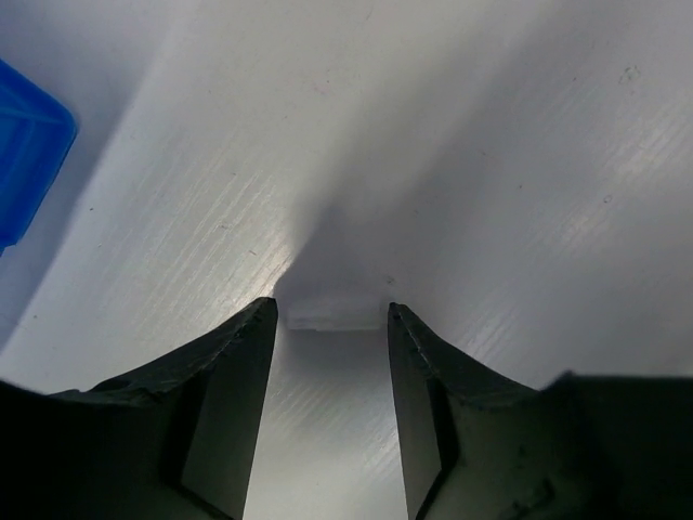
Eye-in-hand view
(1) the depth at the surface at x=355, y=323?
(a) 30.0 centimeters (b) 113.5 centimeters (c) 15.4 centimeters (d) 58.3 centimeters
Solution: c
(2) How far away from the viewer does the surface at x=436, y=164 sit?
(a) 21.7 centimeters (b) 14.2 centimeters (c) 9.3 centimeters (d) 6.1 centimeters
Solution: b
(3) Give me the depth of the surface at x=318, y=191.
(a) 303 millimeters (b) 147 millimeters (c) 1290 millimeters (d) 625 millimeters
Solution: b
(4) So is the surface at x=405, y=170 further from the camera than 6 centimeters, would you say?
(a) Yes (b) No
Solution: a
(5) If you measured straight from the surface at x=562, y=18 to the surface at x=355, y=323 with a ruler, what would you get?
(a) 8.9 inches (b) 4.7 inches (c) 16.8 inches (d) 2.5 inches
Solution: b
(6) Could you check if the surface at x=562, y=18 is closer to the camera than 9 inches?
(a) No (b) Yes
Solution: b
